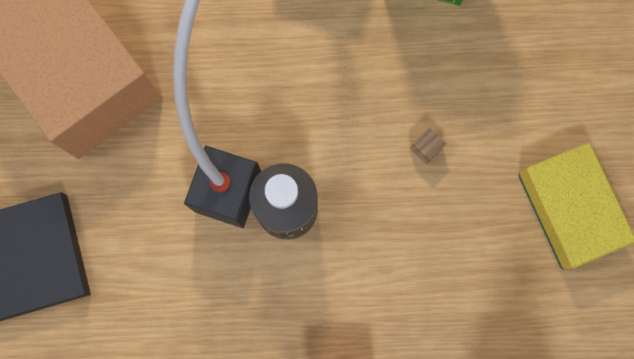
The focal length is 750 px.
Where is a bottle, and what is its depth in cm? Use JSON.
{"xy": [284, 200], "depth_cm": 68.6}
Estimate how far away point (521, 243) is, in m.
0.82
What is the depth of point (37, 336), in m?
0.80
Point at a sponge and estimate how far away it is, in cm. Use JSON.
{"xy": [576, 207], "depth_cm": 78.3}
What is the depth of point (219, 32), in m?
0.86
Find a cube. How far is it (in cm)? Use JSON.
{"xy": [428, 146], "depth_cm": 80.7}
